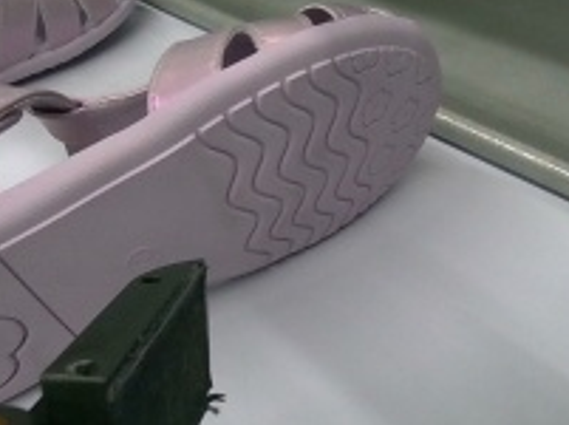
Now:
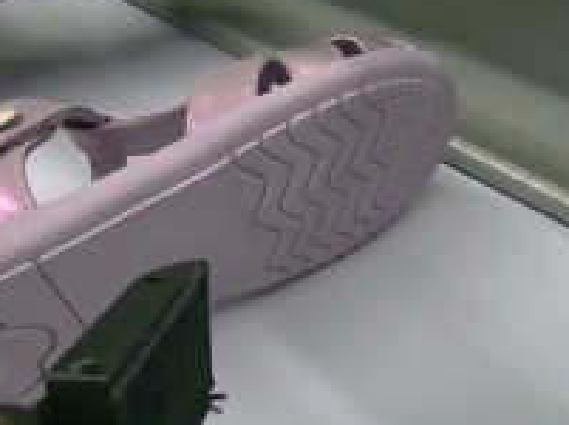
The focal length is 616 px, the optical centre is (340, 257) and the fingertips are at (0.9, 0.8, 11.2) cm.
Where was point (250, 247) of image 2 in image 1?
[226, 230]
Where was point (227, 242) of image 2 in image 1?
[200, 224]
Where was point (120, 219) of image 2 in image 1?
[82, 203]
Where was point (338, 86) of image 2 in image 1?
[306, 56]
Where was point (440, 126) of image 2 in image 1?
[422, 96]
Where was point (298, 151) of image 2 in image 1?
[268, 126]
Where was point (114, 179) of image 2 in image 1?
[73, 162]
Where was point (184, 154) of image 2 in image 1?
[146, 132]
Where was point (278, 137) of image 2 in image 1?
[245, 111]
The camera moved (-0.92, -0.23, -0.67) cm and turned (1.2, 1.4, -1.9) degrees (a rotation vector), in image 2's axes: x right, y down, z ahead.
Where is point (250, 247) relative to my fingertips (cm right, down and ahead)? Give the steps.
Match in image 1: (226, 230)
Lens distortion: small
Without the rotation = (226, 230) rotated by (-1.2, -1.4, 1.9) degrees = (211, 239)
Shift in x = 211 - 250 = -39 px
Pixels from centre = 211 - 340 = -129 px
Depth = (focal length * move right - pixels from centre * move ahead) / shift = (616 * (-0.92) - (-129) * (-0.67)) / (-39) = (-566.72 - 86.43) / (-39) = -653.15 / (-39) = 16.7 cm
Right of the camera = (x - centre x) * depth / focal length = (250 - 340) * 16.7 / 616 = -2.4 cm
Down from the camera = (y - centre y) * depth / focal length = (247 - 257) * 16.7 / 616 = -0.3 cm
Offset = (right, down, depth) - fingertips = (-2.4, -0.3, 16.7) - (0.9, 0.8, 11.2) = (-3.3, -1.1, 5.5) cm
Between the fingers? no
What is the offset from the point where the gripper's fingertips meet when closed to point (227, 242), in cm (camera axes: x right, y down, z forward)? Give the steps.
Match in image 1: (200, 224)
Lens distortion: small
Without the rotation = (200, 224) rotated by (-1.2, -1.4, 1.9) degrees = (185, 232)
Shift in x = 185 - 227 = -42 px
Pixels from centre = 185 - 340 = -155 px
Depth = (focal length * move right - pixels from centre * move ahead) / shift = (616 * (-0.92) - (-155) * (-0.67)) / (-42) = (-566.72 - 103.85) / (-42) = -670.57 / (-42) = 16.0 cm
Right of the camera = (x - centre x) * depth / focal length = (227 - 340) * 16.0 / 616 = -2.9 cm
Down from the camera = (y - centre y) * depth / focal length = (242 - 257) * 16.0 / 616 = -0.4 cm
Offset = (right, down, depth) - fingertips = (-2.9, -0.4, 16.0) - (0.9, 0.8, 11.2) = (-3.8, -1.2, 4.8) cm
Between the fingers? no
